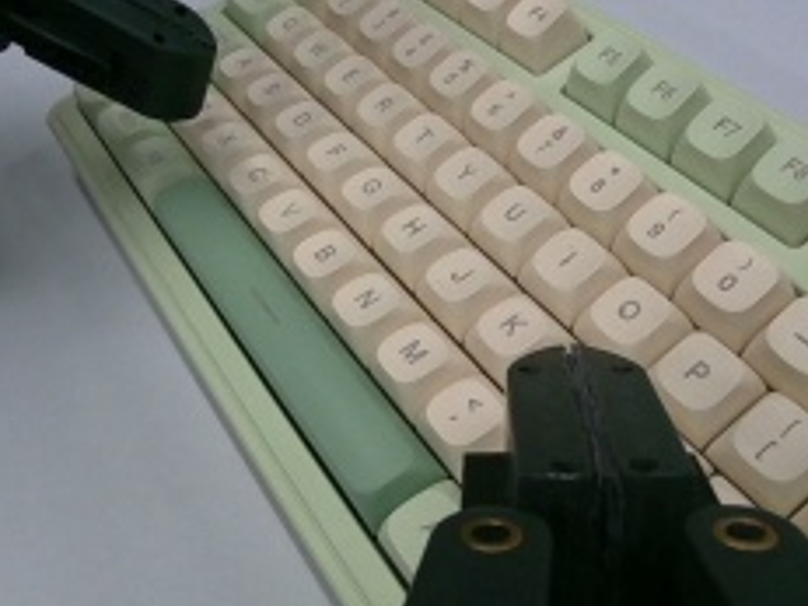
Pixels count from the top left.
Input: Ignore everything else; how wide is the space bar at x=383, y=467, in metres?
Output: 0.017
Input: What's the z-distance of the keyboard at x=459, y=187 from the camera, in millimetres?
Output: 179
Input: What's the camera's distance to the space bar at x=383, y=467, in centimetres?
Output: 14.5
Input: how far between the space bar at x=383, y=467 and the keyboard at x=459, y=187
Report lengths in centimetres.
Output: 7.1
